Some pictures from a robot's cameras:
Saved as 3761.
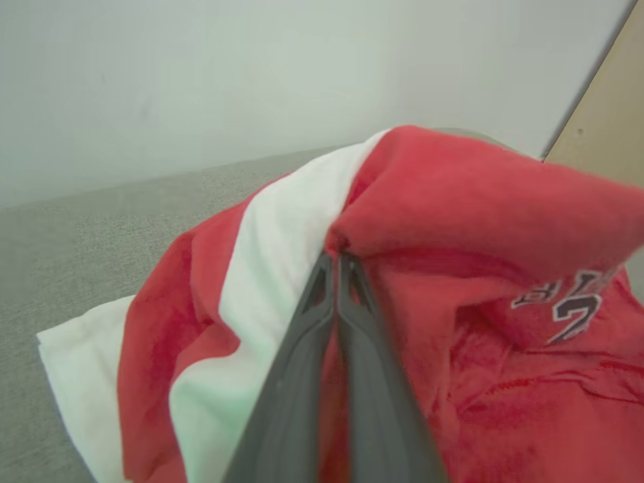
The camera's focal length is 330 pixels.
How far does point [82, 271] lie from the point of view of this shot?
7.3 inches.
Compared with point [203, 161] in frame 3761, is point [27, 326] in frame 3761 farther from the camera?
Nope.
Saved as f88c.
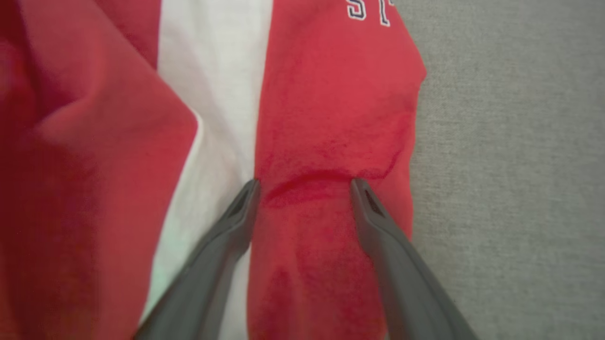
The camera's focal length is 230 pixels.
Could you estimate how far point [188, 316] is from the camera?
2.3 inches.
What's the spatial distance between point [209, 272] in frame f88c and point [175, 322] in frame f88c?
0.6 inches.
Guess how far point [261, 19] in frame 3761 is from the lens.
16.0 inches.
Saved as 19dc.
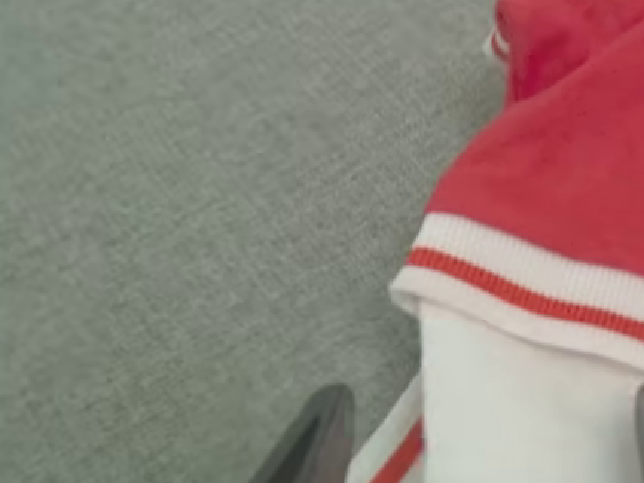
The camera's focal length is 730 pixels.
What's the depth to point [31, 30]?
7.5 inches.
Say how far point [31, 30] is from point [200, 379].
3.9 inches.
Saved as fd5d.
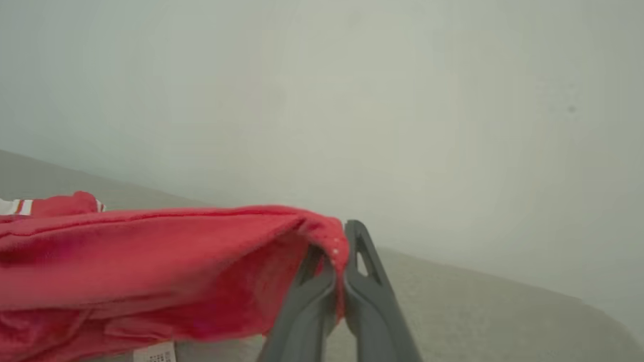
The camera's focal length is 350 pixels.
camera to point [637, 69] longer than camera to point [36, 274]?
Yep.
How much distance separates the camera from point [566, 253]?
19.8 inches.
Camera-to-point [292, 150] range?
22.8 inches.
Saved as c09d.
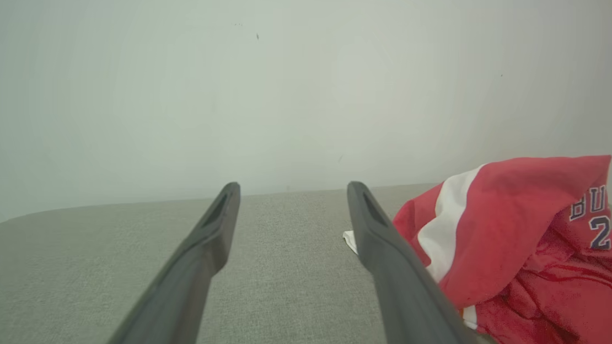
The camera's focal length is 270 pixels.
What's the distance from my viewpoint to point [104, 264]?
10.3 inches.
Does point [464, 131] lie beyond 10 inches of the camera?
Yep.
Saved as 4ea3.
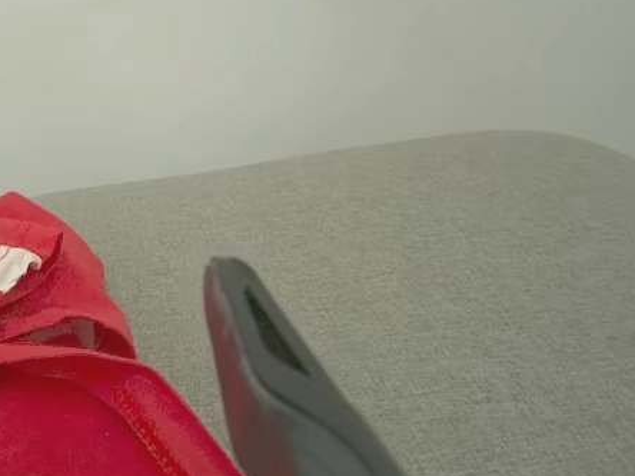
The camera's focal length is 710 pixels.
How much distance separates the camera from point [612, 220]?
15.9 inches.
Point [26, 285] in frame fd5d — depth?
7.2 inches.
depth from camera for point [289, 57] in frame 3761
17.9 inches.
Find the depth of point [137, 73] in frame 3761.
14.5 inches.
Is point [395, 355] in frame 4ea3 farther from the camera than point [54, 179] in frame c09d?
Nope.
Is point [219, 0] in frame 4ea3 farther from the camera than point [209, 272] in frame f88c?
Yep.
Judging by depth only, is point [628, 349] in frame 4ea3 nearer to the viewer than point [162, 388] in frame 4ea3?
Nope.
